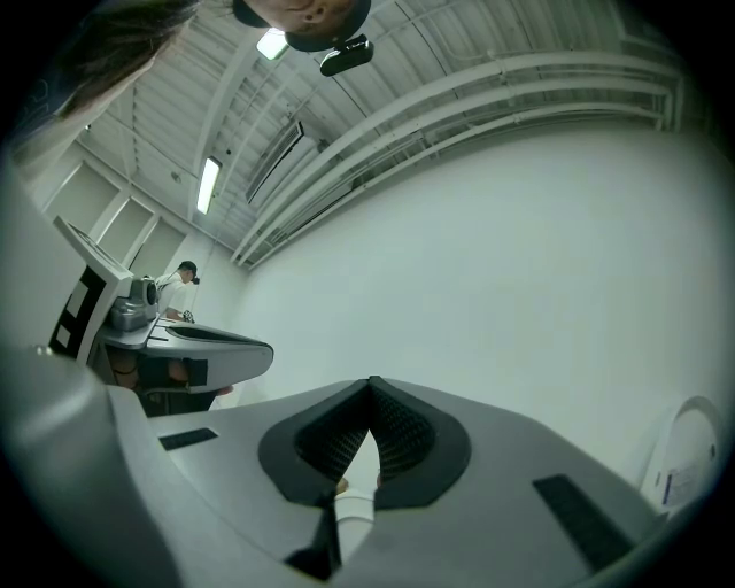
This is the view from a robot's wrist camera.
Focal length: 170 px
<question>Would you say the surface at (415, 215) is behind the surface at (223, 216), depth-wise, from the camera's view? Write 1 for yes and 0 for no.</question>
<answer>0</answer>
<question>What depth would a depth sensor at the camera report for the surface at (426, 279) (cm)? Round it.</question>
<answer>73 cm.</answer>
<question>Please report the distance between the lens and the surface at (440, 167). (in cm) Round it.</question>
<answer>109 cm.</answer>
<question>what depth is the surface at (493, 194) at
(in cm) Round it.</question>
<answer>72 cm.</answer>
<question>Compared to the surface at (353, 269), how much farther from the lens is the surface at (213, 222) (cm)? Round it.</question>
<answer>117 cm.</answer>
